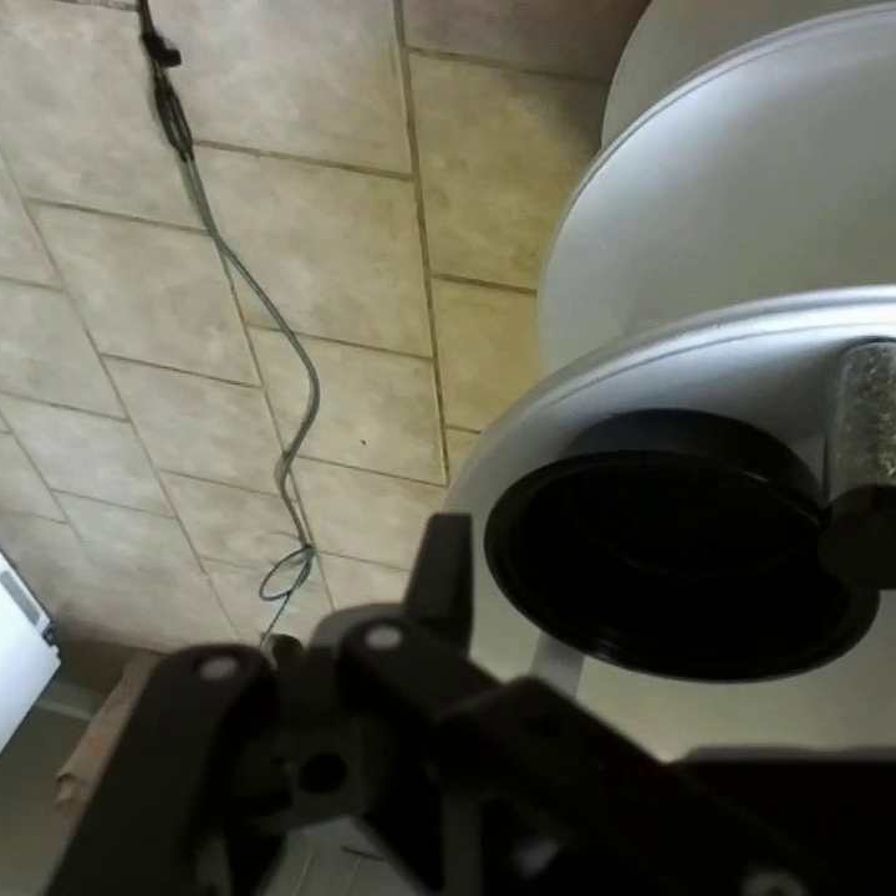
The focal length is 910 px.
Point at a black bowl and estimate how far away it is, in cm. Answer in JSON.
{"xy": [677, 561], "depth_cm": 49.2}
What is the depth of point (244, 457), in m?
1.704
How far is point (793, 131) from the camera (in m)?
0.585
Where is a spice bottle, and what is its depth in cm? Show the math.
Location: (886, 428)
Edges: (886, 341), (886, 590)
Size in pixels = 590 − 341 = 249 px
Actual size ≈ 9.7 cm
Depth = focal length × actual size ÷ size in pixels = 910 × 9.7 ÷ 249 = 35.4 cm
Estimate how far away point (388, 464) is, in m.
1.599
